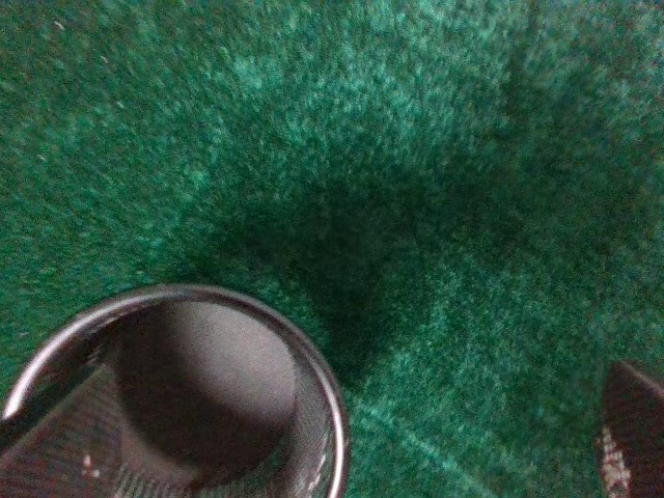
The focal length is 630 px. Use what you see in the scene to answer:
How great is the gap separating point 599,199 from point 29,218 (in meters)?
0.23

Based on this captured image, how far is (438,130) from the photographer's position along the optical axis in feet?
0.85

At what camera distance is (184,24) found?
0.25 metres

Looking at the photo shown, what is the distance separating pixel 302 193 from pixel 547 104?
0.358 feet

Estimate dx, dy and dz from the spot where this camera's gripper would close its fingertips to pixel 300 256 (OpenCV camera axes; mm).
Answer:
(-18, -28, 124)

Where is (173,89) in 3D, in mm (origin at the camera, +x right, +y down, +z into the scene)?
(-65, -64, 250)

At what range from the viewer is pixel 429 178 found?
0.26m

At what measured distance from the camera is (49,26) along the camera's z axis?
0.25 m

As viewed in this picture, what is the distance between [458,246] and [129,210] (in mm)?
130

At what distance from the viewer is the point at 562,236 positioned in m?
0.26

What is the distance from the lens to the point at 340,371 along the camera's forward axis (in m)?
0.24

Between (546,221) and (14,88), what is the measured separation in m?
0.21

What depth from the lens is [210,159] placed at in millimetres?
250

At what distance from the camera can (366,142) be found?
0.25 m

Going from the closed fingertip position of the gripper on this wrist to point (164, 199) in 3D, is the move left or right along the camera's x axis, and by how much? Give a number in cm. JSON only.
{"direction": "left", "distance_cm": 7.1}

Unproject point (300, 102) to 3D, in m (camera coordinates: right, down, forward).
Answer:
(-0.015, -0.060, 0.253)

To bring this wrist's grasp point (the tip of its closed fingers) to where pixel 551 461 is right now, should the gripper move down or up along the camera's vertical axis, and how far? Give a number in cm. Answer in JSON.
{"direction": "down", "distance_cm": 5.1}

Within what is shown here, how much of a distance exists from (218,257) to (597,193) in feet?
0.51

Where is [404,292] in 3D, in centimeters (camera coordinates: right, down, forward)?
(2.6, 1.6, 24.8)

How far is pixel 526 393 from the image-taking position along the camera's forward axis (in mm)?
249

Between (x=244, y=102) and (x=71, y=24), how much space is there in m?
0.07

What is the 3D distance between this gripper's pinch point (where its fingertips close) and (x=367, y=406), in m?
0.12
